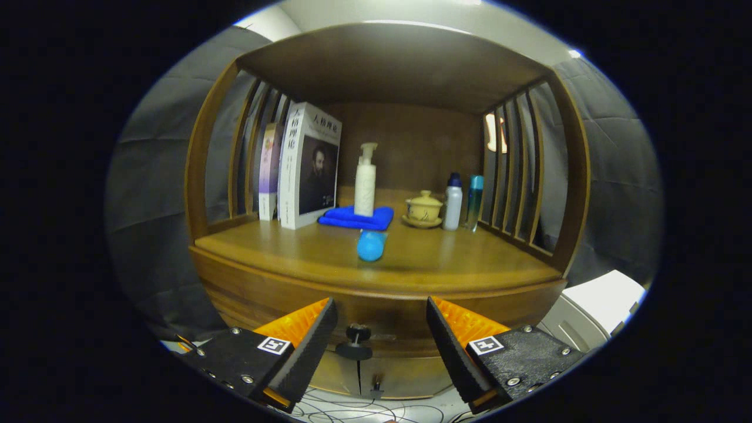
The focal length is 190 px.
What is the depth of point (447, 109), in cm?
43.2
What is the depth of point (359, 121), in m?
0.460
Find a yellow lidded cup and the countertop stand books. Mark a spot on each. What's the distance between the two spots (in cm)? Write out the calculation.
Yellow lidded cup: at (423, 208), depth ≈ 37.5 cm
Countertop stand books: at (308, 164), depth ≈ 32.5 cm
Difference across the image ≈ 23.6 cm
Depth difference = 37.5 − 32.5 = 5.0 cm
Distance = √(difference across the image² + depth difference²) = √(23.6² + 5.0²) = 24.1 cm
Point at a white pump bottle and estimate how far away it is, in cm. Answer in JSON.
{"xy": [365, 182], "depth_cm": 39.0}
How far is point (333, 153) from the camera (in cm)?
40.9
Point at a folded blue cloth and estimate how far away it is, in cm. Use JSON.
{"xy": [357, 218], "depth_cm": 36.1}
